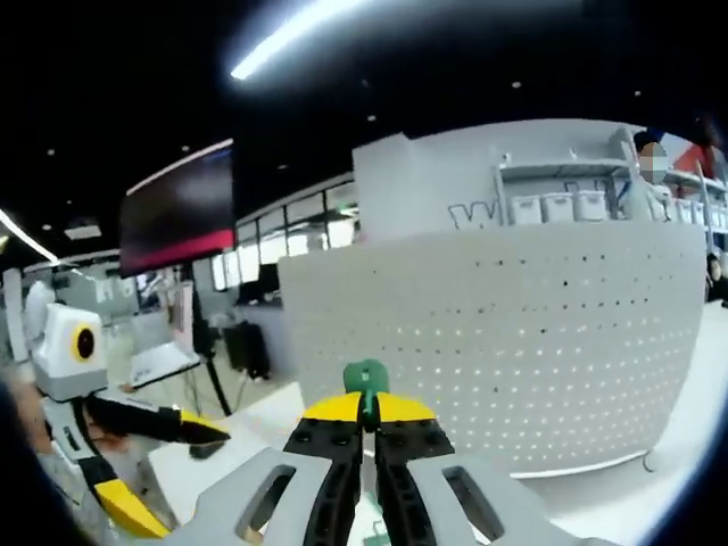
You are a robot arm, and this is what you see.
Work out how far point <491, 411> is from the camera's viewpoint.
Approximately 25.1 cm.
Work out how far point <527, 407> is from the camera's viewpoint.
Approximately 22.6 cm.
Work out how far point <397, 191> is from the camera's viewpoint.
Approximately 271.2 cm.
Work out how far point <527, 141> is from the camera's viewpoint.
Approximately 192.9 cm.
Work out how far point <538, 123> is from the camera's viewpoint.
Approximately 178.6 cm.
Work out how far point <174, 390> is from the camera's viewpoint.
Approximately 156.4 cm.
